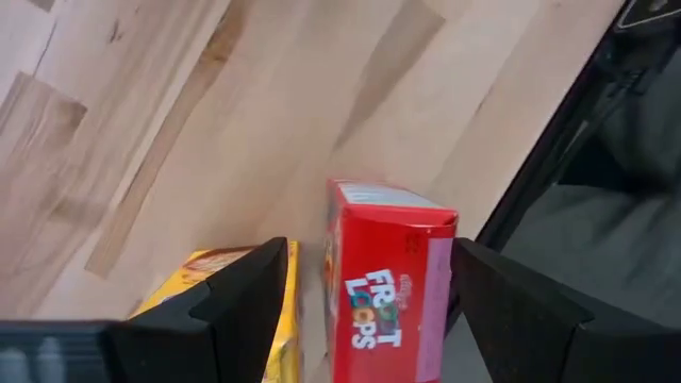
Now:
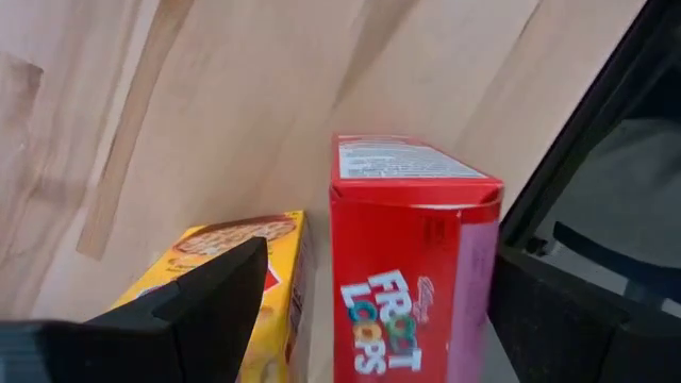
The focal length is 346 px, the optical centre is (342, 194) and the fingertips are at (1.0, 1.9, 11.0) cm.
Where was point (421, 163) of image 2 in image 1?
[403, 198]
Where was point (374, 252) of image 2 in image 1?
[371, 255]
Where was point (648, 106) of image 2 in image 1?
[577, 172]
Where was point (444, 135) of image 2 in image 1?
[419, 182]
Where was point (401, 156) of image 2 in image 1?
[388, 194]
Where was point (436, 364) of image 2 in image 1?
[411, 341]
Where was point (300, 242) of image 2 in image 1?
[297, 264]
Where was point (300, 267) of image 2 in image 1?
[298, 284]
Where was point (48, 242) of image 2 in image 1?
[59, 258]
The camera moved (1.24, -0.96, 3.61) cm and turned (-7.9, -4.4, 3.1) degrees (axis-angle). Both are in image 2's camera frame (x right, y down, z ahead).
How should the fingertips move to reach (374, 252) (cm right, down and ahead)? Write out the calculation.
Match in image 1: (371, 255)
Lens distortion: small
Corrected for the turn = (371, 255) rotated by (7.9, 4.4, -3.1) degrees = (399, 205)
Parallax in y = 205 − 252 = -47 px
Pixels from centre = 205 − 194 = 11 px
Depth = (focal length × move down − pixels from centre × move ahead) / parallax = (346 × (-0.96) − 11 × 3.61) / (-47) = (-332.16 − 39.71) / (-47) = -371.87 / (-47) = 7.9 cm
Right of the camera = (x − centre x) × depth / focal length = (374 − 342) × 7.9 / 346 = 0.7 cm
Down from the camera = (y − centre y) × depth / focal length = (252 − 194) × 7.9 / 346 = 1.3 cm
From the fingertips = (right, down, depth) − fingertips = (0.7, 1.3, 7.9) − (1.0, 1.9, 11.0) = (-0.3, -0.6, -3.1) cm
Would closing now pinch that exact spot? maybe
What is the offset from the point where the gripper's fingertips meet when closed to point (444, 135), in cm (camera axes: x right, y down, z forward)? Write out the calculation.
Match in image 1: (419, 182)
Lens distortion: small
Corrected for the turn = (419, 182) rotated by (7.9, 4.4, -3.1) degrees = (447, 128)
Parallax in y = 128 − 135 = -7 px, too small to triangulate
Depth ≈ 20.1 cm
Right of the camera = (x − centre x) × depth / focal length = (444 − 342) × 20.1 / 346 = 5.9 cm
Down from the camera = (y − centre y) × depth / focal length = (135 − 194) × 20.1 / 346 = -3.4 cm
From the fingertips = (right, down, depth) − fingertips = (5.9, -3.4, 20.1) − (1.0, 1.9, 11.0) = (4.9, -5.3, 9.1) cm
Would closing now pinch that exact spot? no
